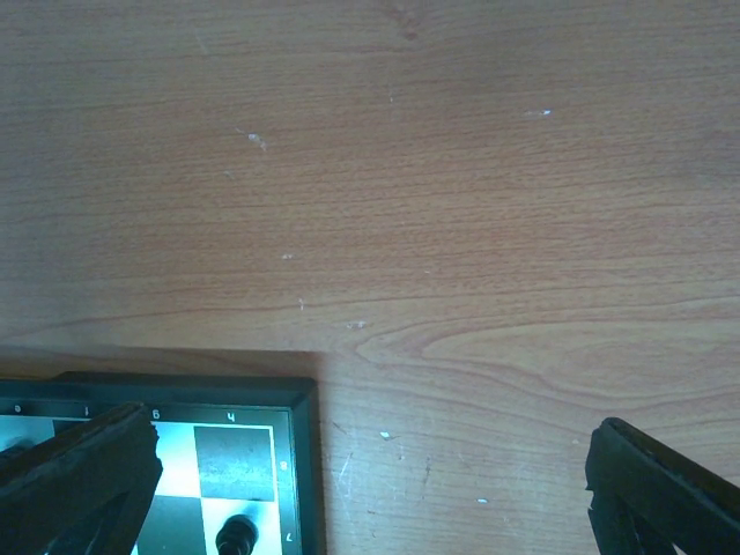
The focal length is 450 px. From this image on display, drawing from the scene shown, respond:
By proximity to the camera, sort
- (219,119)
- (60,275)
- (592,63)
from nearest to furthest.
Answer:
(592,63), (219,119), (60,275)

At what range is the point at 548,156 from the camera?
161 mm

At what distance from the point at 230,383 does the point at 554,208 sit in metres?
0.14

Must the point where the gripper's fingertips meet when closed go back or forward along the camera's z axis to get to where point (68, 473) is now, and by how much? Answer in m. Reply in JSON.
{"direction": "back", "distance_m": 0.027}

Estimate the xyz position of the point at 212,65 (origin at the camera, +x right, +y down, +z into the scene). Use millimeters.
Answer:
(-60, -81, 171)

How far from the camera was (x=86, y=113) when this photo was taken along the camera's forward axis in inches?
7.13

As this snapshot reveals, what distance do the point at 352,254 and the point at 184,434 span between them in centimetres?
9.8

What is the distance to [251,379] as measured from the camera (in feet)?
0.60

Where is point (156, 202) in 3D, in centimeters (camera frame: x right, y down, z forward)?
(-8.7, -3.0, 18.3)

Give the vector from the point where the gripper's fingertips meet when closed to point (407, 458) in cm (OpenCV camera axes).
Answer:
(1.4, 4.1, 9.1)

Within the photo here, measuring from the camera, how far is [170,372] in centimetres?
19.5

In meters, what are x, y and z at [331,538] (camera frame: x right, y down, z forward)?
(-0.017, 0.115, 0.197)

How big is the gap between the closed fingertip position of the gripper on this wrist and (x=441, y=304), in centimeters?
8.6

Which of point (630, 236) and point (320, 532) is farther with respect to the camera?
point (320, 532)

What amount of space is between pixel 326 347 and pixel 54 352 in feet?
0.41

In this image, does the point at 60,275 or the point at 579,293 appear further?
the point at 60,275

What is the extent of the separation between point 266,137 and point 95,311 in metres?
0.11

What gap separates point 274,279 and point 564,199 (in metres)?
0.11

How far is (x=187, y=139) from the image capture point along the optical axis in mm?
177

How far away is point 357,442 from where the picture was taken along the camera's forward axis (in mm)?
188

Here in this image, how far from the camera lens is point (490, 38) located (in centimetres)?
15.7

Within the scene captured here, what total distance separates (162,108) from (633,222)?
182mm

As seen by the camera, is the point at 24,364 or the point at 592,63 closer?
the point at 592,63

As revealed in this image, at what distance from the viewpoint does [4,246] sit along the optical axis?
196mm

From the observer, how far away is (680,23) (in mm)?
149

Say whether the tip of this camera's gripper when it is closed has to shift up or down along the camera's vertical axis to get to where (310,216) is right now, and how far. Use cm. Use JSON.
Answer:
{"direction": "up", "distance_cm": 5.7}

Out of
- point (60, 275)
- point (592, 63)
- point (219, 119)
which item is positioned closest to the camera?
point (592, 63)
